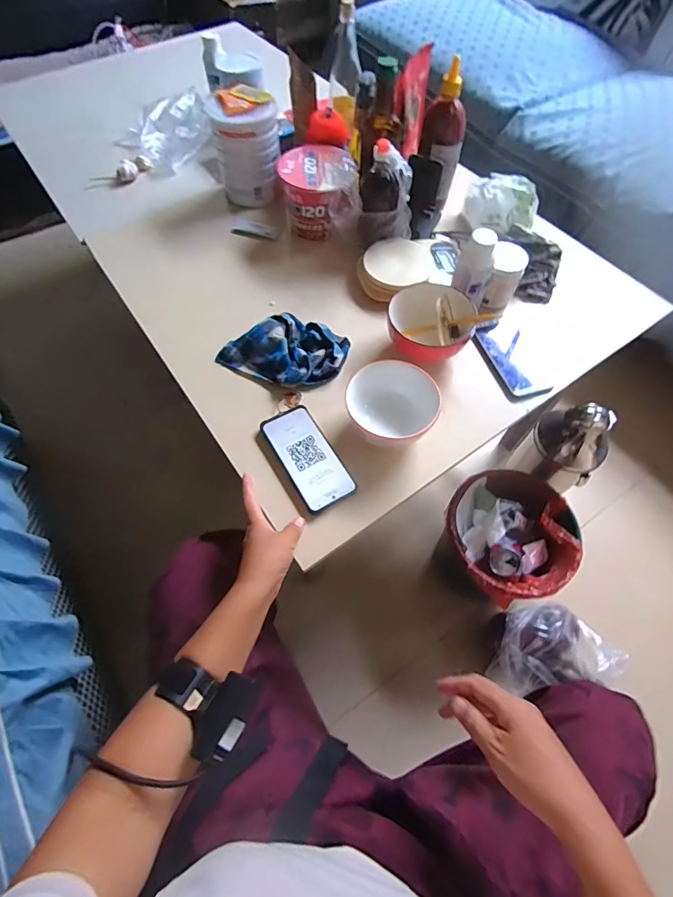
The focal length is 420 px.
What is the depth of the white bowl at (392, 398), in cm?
58.8
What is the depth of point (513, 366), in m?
0.672
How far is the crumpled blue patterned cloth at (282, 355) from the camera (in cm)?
67.8
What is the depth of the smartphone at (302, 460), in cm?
59.6
